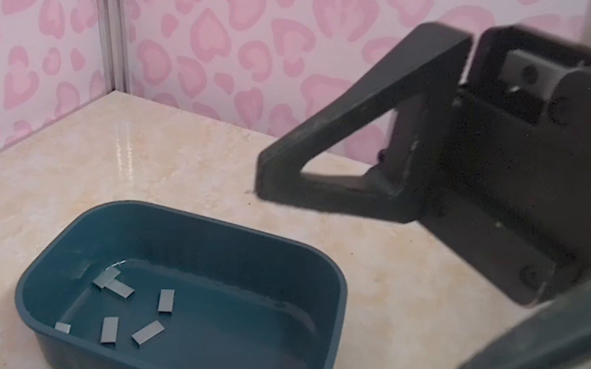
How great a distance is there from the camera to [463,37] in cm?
16.5

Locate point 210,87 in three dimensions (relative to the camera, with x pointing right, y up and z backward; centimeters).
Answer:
(-14.7, 14.8, -81.2)

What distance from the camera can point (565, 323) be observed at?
0.306ft

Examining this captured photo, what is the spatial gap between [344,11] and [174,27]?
0.908 ft

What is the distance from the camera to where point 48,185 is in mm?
561

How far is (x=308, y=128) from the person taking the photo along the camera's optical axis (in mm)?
147

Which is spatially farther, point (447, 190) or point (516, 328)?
point (447, 190)

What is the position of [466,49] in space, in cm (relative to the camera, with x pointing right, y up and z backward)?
(5.1, 3.8, -16.7)

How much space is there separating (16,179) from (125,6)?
1.190 feet

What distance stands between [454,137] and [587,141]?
1.86 inches

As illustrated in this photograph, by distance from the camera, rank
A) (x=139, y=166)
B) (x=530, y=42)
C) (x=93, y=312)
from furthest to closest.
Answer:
(x=139, y=166)
(x=93, y=312)
(x=530, y=42)

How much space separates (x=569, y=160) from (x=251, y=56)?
656 mm

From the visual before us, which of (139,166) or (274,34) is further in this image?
(274,34)

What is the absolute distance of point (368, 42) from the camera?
27.81 inches

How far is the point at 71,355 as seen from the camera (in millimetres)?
319

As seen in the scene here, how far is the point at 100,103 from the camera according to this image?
76.4 cm

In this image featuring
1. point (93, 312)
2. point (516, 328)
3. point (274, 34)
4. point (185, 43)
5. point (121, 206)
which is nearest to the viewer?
point (516, 328)

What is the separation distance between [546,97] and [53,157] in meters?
0.60

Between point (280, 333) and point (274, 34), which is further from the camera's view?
point (274, 34)

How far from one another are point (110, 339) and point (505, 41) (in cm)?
34.4

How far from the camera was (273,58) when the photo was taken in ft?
2.49

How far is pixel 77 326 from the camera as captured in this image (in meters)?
0.39

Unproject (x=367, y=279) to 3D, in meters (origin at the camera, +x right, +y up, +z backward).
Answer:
(0.069, -0.093, -0.503)
